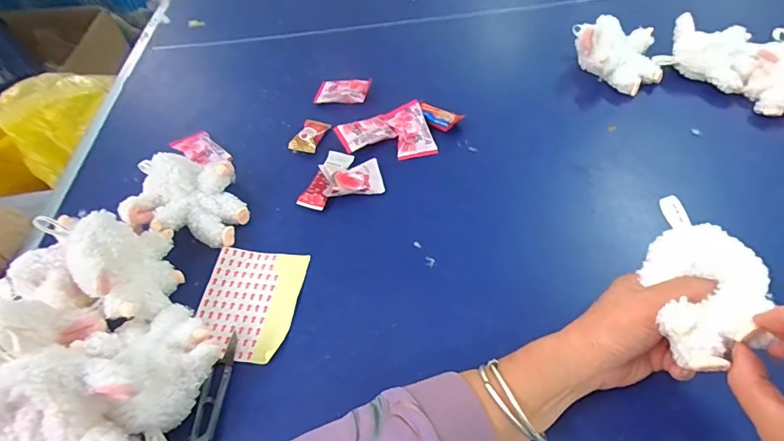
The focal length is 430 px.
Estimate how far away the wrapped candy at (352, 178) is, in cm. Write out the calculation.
Endpoints: (323, 192), (384, 184)
Actual size ≈ 7.6 cm
Size in the image = √((384 - 323)² + (192 - 184)²) = 62 px
Distance = focal length · actual size / size in the image = 430 · 7.6 / 62 = 52.7 cm
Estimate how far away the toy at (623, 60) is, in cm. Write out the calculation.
Endpoints: (579, 66), (659, 66)
Actual size ≈ 11.3 cm
Size in the image = 659 - 579 = 80 px
Distance = focal length · actual size / size in the image = 430 · 11.3 / 80 = 60.7 cm
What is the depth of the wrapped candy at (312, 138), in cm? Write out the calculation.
Endpoints: (318, 121), (299, 152)
Actual size ≈ 5.1 cm
Size in the image = √((318 - 299)² + (152 - 121)²) = 36 px
Distance = focal length · actual size / size in the image = 430 · 5.1 / 36 = 60.9 cm
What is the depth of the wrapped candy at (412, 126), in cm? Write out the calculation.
Endpoints: (401, 105), (422, 156)
Actual size ≈ 7.4 cm
Size in the image = √((422 - 401)² + (156 - 105)²) = 55 px
Distance = focal length · actual size / size in the image = 430 · 7.4 / 55 = 57.9 cm
